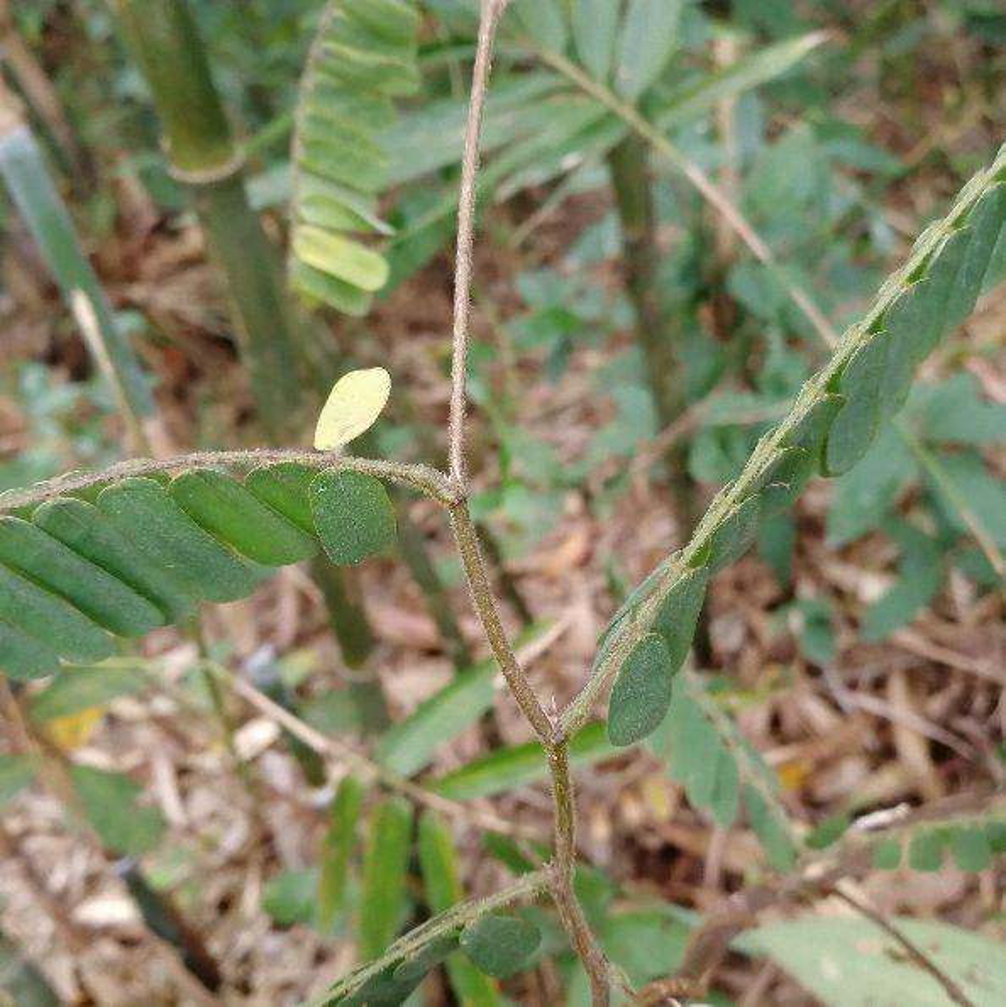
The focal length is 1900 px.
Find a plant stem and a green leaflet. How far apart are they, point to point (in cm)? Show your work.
Plant stem: at (495, 621), depth ~ 36.4 cm
Green leaflet: at (442, 901), depth ~ 57.9 cm
Gap across the image ~ 10.0 cm
Depth gap = 57.9 - 36.4 = 21.5 cm
Straight-line distance = sqrt(gap across the image**2 + depth gap**2) = sqrt(10.0**2 + 21.5**2) = 23.7 cm
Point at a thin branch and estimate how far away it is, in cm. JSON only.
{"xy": [359, 760], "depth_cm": 59.4}
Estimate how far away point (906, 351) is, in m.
0.399
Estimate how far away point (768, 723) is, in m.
0.836
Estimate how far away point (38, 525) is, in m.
0.389
